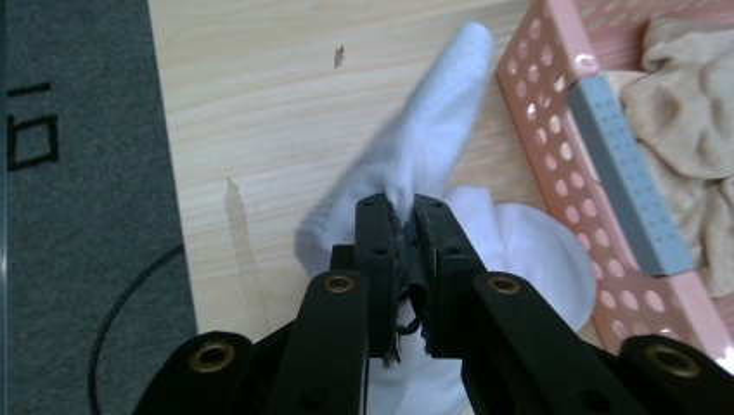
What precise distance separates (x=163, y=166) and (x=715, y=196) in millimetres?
971

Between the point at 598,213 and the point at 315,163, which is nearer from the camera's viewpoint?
the point at 598,213

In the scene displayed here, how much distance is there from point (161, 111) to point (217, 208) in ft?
2.832

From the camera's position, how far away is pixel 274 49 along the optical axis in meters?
0.240

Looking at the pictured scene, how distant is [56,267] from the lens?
0.831 m

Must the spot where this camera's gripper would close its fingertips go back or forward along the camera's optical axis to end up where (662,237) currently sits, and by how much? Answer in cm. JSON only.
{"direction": "forward", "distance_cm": 1.8}

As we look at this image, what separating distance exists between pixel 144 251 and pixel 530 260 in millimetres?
876

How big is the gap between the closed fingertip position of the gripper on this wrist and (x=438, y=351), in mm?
43

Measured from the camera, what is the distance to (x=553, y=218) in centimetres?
19.8

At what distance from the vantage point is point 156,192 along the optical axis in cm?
87.9

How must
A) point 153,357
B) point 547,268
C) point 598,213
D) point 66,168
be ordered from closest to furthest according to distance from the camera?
point 598,213 < point 547,268 < point 153,357 < point 66,168

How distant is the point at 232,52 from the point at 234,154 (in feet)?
0.229

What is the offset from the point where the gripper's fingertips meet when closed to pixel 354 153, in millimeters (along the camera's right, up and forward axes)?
(-17, 40, 111)

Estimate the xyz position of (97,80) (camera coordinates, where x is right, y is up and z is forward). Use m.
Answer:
(-0.682, 0.324, 0.944)

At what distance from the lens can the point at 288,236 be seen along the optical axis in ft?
0.695

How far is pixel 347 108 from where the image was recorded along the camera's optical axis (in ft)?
0.759

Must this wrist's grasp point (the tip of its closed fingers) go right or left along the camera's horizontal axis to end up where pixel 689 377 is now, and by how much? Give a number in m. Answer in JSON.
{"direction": "right", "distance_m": 0.033}

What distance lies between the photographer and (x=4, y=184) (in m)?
0.873

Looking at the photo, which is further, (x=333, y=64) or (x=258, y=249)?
(x=333, y=64)

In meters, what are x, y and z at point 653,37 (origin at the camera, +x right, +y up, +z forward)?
(0.176, 0.105, 0.228)

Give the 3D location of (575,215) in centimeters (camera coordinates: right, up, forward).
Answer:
(10.8, -0.4, 19.3)

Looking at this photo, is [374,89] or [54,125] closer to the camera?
[374,89]

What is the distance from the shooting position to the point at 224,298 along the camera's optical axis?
0.667 ft

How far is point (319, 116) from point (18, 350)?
973 millimetres

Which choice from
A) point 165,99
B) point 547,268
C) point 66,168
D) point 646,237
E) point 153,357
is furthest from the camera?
point 66,168

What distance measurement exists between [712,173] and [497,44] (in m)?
0.142

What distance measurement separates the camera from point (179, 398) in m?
0.047
